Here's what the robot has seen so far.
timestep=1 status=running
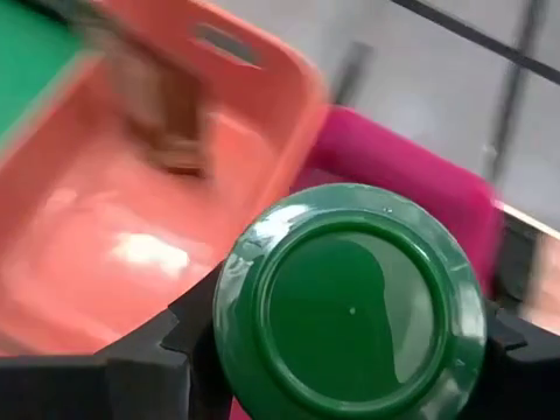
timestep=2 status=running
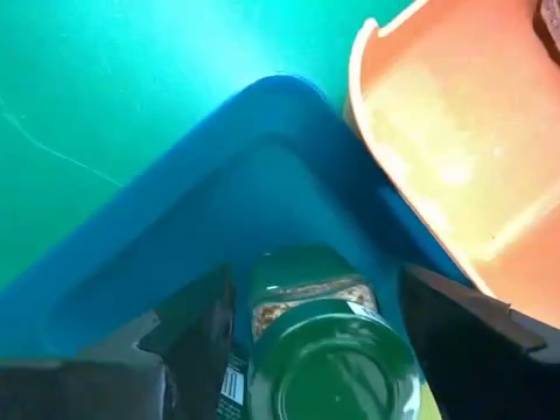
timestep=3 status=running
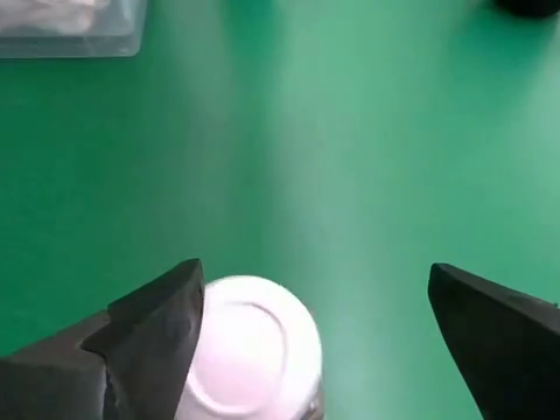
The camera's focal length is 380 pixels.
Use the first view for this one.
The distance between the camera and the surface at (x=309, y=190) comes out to 7.6 cm.
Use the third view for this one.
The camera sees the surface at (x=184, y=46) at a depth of 34.1 cm.
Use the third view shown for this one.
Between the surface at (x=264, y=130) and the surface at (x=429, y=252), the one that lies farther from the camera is the surface at (x=264, y=130).
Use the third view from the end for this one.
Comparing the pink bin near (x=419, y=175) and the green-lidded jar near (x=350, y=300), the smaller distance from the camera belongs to the green-lidded jar.
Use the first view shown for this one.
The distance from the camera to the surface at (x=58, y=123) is 23.0 cm.
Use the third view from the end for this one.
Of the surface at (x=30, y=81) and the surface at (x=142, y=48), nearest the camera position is the surface at (x=142, y=48).
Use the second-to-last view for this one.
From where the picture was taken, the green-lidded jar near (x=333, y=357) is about 9.8 cm away.
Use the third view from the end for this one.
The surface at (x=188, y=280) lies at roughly 25.0 cm from the camera.
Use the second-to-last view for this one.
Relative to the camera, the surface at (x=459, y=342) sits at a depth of 7.5 cm.
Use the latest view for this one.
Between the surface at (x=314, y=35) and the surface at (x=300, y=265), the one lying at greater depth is the surface at (x=314, y=35).
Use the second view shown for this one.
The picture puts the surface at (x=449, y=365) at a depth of 7.8 cm.
